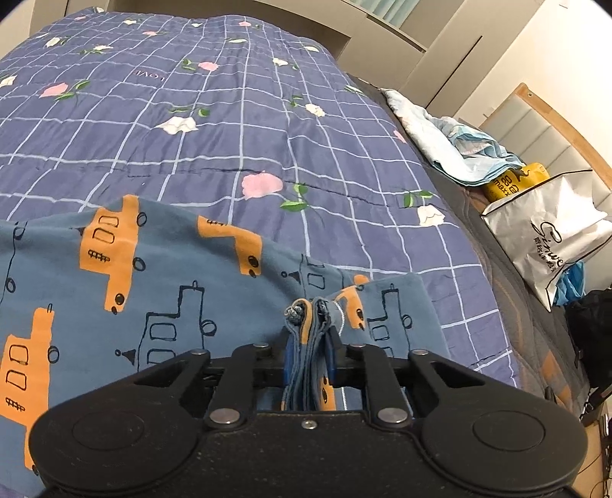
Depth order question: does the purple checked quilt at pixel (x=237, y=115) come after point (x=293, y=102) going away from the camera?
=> No.
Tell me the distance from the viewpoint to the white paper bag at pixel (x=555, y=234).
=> Approximately 50.0 centimetres.
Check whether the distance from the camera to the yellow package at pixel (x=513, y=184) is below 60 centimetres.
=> No.
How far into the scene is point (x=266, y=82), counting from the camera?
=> Approximately 43.8 centimetres.
